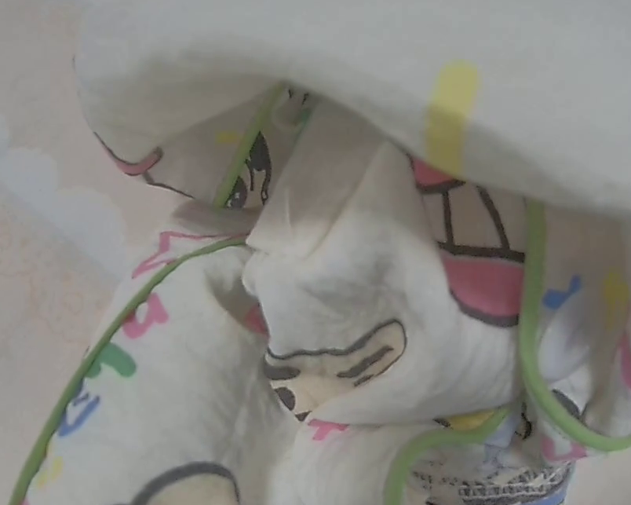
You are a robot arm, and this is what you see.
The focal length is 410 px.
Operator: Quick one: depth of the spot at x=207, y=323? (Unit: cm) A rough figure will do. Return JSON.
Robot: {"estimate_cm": 6}
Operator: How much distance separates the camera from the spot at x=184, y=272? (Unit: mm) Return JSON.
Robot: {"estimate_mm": 69}
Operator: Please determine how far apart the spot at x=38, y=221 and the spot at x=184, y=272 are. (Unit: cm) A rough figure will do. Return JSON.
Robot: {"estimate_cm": 7}
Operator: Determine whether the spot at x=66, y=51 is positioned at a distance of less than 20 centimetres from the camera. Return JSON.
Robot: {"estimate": true}
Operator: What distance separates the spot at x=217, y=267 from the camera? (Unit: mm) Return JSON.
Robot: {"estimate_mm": 75}
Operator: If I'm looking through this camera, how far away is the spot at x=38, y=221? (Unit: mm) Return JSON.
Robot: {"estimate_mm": 105}
